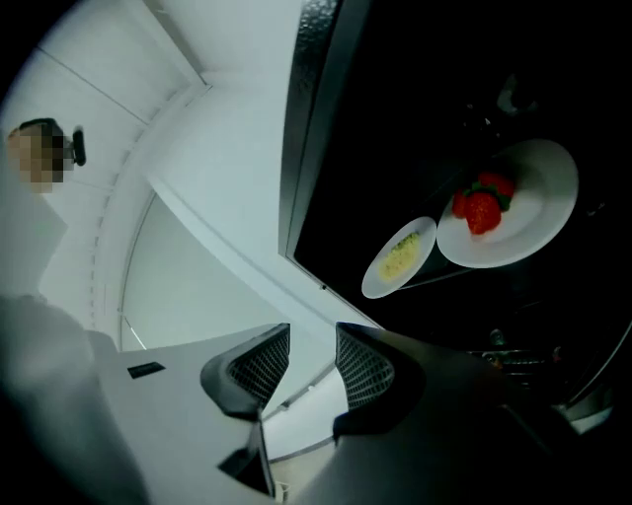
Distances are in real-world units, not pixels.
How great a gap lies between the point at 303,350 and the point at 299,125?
3.086 ft

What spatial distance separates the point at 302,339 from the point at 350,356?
808 millimetres

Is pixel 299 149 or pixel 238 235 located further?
pixel 238 235

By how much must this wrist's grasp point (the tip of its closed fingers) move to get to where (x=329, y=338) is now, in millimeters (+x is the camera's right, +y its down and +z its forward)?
(73, 374, 553)

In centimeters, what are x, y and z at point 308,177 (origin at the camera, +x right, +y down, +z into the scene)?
(-0.5, -5.5, 10.5)

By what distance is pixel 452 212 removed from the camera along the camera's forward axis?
13.0cm

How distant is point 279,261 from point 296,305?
218 mm

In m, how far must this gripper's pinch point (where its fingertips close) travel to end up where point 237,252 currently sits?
0.70

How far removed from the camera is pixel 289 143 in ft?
0.29

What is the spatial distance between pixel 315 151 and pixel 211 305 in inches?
41.82

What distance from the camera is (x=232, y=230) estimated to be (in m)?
0.70

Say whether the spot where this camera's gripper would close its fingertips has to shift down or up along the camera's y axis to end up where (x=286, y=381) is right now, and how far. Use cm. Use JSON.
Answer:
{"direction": "down", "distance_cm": 77.0}

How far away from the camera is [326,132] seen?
0.07m

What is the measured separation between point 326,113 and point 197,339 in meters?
1.34

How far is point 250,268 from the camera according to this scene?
27.08 inches

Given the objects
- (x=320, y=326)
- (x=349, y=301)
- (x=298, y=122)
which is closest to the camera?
(x=298, y=122)

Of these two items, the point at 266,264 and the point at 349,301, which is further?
the point at 266,264

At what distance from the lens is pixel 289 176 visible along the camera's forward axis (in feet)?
0.37

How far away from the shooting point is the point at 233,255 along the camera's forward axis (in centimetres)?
69.5

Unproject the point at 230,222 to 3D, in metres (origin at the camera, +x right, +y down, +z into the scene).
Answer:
(-0.435, -0.145, 0.698)

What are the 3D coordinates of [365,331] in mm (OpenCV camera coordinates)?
(29, 47, 78)

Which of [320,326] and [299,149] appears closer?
[299,149]

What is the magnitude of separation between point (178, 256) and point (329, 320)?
1.09 m

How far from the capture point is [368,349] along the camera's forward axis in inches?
2.47

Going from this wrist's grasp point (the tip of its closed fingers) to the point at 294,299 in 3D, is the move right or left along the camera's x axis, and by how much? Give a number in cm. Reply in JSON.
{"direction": "left", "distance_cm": 9.0}

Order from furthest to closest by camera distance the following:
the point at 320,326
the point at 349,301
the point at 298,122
the point at 320,326
the point at 349,301
the point at 298,122

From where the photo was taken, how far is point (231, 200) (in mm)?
697
